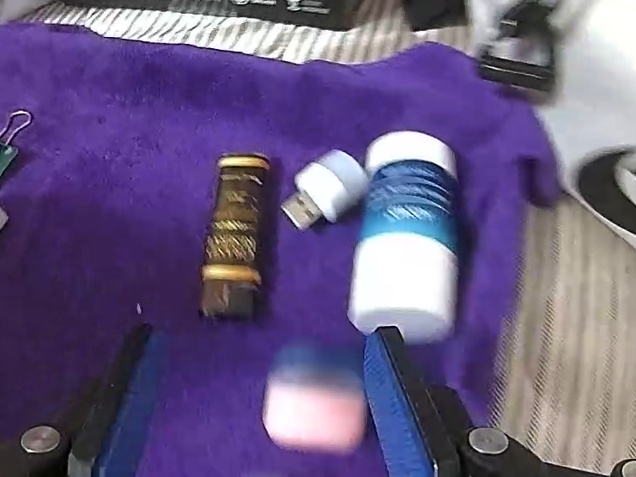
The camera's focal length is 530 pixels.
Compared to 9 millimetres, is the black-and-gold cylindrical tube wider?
Yes
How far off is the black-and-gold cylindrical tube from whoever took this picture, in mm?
202 millimetres
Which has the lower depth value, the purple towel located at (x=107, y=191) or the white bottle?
The white bottle
